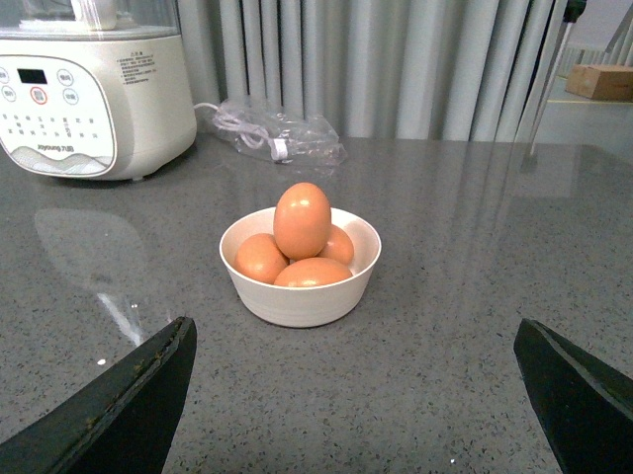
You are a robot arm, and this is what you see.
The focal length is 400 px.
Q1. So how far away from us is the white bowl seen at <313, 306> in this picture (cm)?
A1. The white bowl seen at <313, 306> sits about 25.8 cm away.

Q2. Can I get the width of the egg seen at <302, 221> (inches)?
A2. Looks like 1.6 in.

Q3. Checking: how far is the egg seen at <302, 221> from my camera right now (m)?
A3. I'd estimate 0.274 m.

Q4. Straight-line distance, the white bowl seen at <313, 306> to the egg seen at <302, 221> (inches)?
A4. Estimated: 2.3 in.

